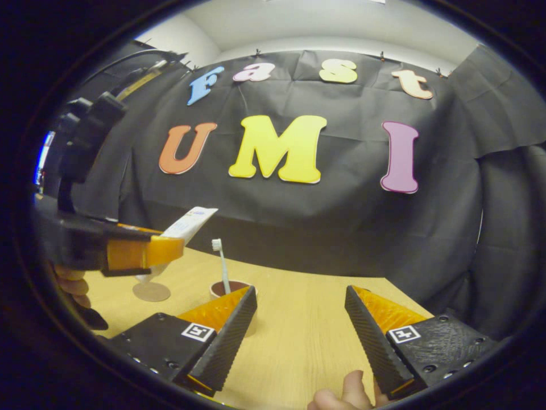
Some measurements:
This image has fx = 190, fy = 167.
### Which is closer to where the photo was taken from, the surface at (364,205) or the surface at (227,182)?
surface at (364,205)

### Give me the range from the camera to the surface at (367,94). Report lengths in cm. Number only.
58.7

### Checking: how far is the surface at (238,125) from my camera right now? Report lengths in cm. Number only.
73.4

